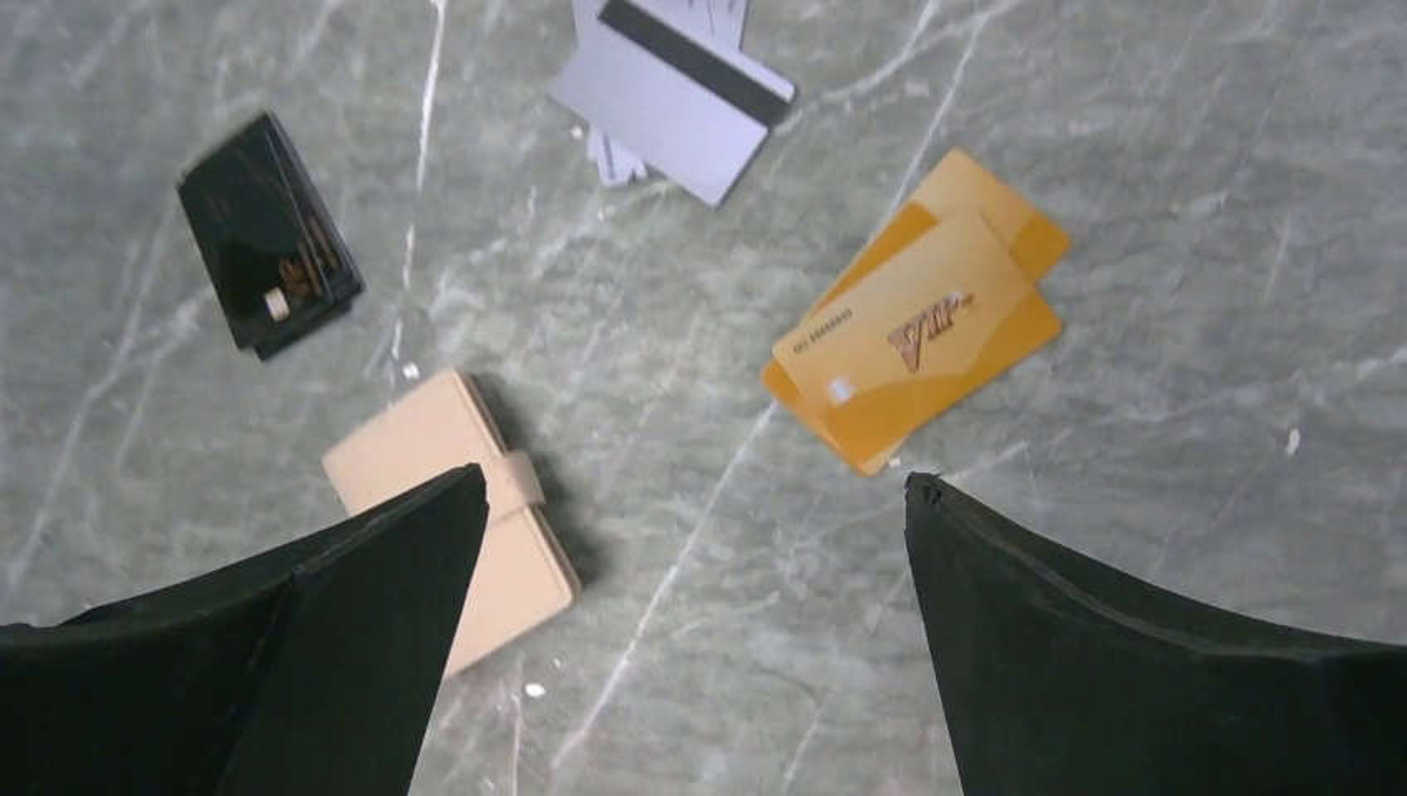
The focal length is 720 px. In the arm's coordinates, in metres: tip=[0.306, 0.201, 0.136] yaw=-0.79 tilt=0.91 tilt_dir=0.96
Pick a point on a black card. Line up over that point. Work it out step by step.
Black card: at (286, 277)
Going straight down, the gripper lands at: (782, 451)
Gap right in the picture: about -0.217 m
Gap up in the picture: about 0.075 m
Picture right, in the arm's axes = (cos(yaw), sin(yaw)) = (cos(-0.79), sin(-0.79)) = (0.704, -0.710)
Picture up, in the arm's axes = (-sin(yaw), cos(yaw)) = (0.710, 0.704)
Move = gap right * picture right + gap up * picture up = -0.217 * (0.704, -0.710) + 0.075 * (0.710, 0.704) = (-0.100, 0.207) m
Goal = tip + move = (0.306, 0.201) + (-0.100, 0.207) = (0.206, 0.408) m
Distance to move = sqrt((-0.100)^2 + 0.207^2) = 0.230 m
Already lined up (within 0.02 m)? 0.230 >= 0.02, so no
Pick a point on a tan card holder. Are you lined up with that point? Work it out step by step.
Tan card holder: at (432, 435)
Going straight down, the gripper lands at: (782, 451)
Gap right in the picture: about -0.134 m
Gap up in the picture: about 0.006 m
Picture right, in the arm's axes = (cos(yaw), sin(yaw)) = (cos(-0.79), sin(-0.79)) = (0.704, -0.710)
Picture up, in the arm's axes = (-sin(yaw), cos(yaw)) = (0.710, 0.704)
Move = gap right * picture right + gap up * picture up = -0.134 * (0.704, -0.710) + 0.006 * (0.710, 0.704) = (-0.090, 0.099) m
Goal = tip + move = (0.306, 0.201) + (-0.090, 0.099) = (0.216, 0.300) m
Distance to move = sqrt((-0.090)^2 + 0.099^2) = 0.134 m
Lined up (within 0.02 m)? 0.134 >= 0.02, so no
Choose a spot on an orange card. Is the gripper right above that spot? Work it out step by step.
Orange card: at (944, 315)
Going straight down, the gripper lands at: (782, 451)
Gap right in the picture: about 0.060 m
Gap up in the picture: about 0.049 m
Picture right, in the arm's axes = (cos(yaw), sin(yaw)) = (cos(-0.79), sin(-0.79)) = (0.704, -0.710)
Picture up, in the arm's axes = (-sin(yaw), cos(yaw)) = (0.710, 0.704)
Move = gap right * picture right + gap up * picture up = 0.060 * (0.704, -0.710) + 0.049 * (0.710, 0.704) = (0.077, -0.008) m
Goal = tip + move = (0.306, 0.201) + (0.077, -0.008) = (0.383, 0.193) m
Distance to move = sqrt(0.077^2 + (-0.008)^2) = 0.077 m
Lined up (within 0.02 m)? 0.077 >= 0.02, so no
